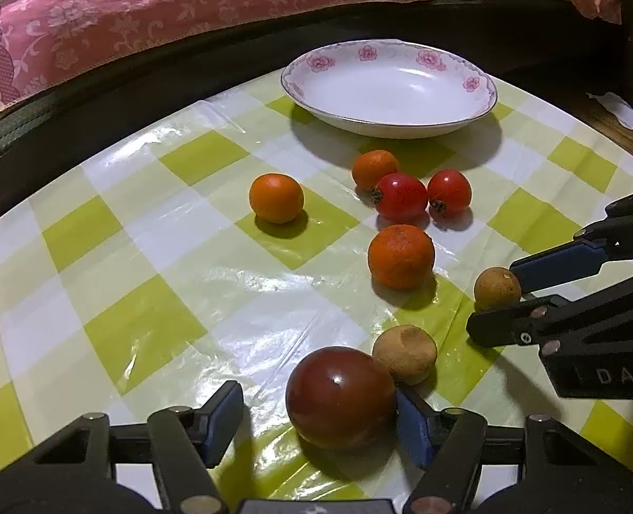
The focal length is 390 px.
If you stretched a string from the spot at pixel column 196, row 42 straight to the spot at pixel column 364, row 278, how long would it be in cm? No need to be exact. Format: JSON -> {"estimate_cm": 30}
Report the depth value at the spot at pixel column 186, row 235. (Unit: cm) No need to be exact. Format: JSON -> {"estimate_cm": 24}
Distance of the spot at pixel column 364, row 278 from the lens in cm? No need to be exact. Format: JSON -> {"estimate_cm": 21}
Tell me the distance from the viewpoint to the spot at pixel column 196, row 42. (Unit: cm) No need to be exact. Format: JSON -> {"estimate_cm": 33}
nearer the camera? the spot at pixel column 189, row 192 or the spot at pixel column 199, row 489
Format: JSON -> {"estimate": "spot at pixel column 199, row 489"}
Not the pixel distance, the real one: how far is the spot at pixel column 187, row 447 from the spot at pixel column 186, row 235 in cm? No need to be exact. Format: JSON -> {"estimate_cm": 18}
